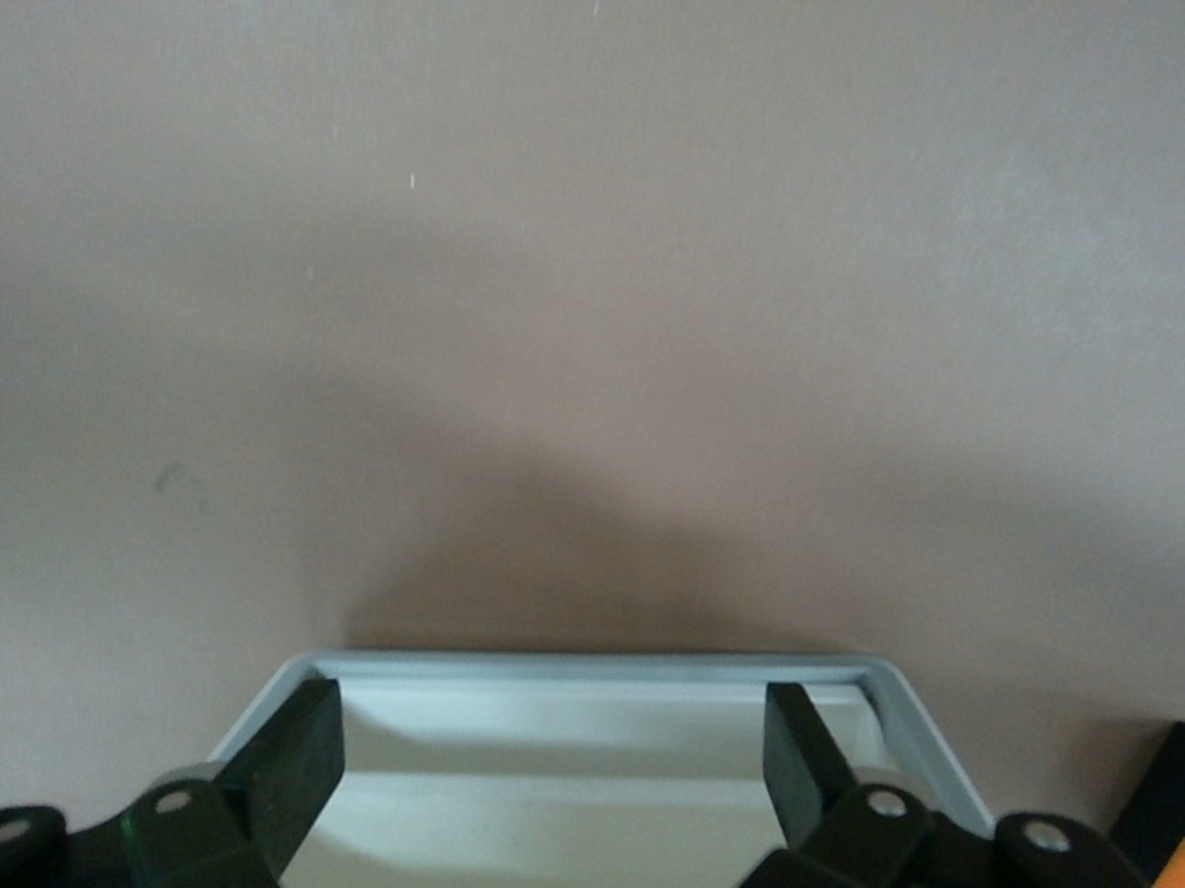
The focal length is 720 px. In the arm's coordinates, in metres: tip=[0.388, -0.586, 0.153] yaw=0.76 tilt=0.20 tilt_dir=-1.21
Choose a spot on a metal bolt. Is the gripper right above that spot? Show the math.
Metal bolt: at (1043, 833)
Where the gripper would land: (603, 492)
Offset right in the picture ≈ 0.076 m
Offset up in the picture ≈ 0.027 m (as if seen from straight overhead; perspective puts the point's pixel below the landing spot)
Picture right, in the arm's axes = (cos(yaw), sin(yaw)) = (cos(0.76), sin(0.76)) = (0.725, 0.689)
Picture up, in the arm's axes = (-sin(yaw), cos(yaw)) = (-0.689, 0.725)
Move = offset right × picture right + offset up × picture up = 0.076 × (0.725, 0.689) + 0.027 × (-0.689, 0.725) = (0.036, 0.072) m
Target = tip + move = (0.388, -0.586) + (0.036, 0.072) = (0.424, -0.514) m
Length of the move = √(0.036² + 0.072²) = 0.080 m
Lined up (within 0.02 m)? 0.080 ≥ 0.02, so no
